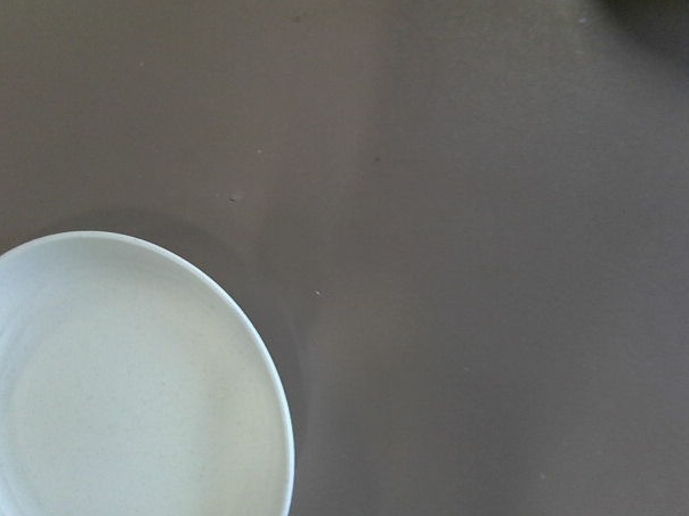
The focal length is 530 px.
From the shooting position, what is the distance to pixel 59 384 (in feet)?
0.926

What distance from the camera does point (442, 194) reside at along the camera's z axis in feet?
0.817

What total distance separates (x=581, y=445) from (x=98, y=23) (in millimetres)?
321

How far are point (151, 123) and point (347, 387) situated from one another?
0.170m

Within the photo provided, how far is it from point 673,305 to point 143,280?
0.812 ft

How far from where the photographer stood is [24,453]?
0.282 meters

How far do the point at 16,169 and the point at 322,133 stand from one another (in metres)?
0.175

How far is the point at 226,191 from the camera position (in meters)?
0.269

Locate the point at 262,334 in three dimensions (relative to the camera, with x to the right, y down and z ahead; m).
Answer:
(-0.041, 0.039, 0.265)

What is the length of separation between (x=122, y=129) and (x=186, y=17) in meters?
0.067

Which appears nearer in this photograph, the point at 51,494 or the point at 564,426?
the point at 564,426

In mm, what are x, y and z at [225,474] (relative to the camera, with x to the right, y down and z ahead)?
(-60, 108, 262)

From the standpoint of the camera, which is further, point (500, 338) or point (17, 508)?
point (17, 508)

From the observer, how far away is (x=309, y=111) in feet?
0.856

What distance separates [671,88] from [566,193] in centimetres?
6.3

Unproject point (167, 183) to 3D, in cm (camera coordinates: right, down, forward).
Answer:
(-9.3, -3.9, 27.5)

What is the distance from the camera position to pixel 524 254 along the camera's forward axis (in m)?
0.242

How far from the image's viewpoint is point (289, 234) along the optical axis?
0.262m

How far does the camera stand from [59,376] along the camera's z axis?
0.282 m

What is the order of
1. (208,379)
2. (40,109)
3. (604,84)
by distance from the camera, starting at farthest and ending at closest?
(40,109)
(208,379)
(604,84)

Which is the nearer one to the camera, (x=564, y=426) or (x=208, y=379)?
(x=564, y=426)

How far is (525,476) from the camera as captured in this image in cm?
24.0

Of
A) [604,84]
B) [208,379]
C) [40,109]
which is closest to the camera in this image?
[604,84]
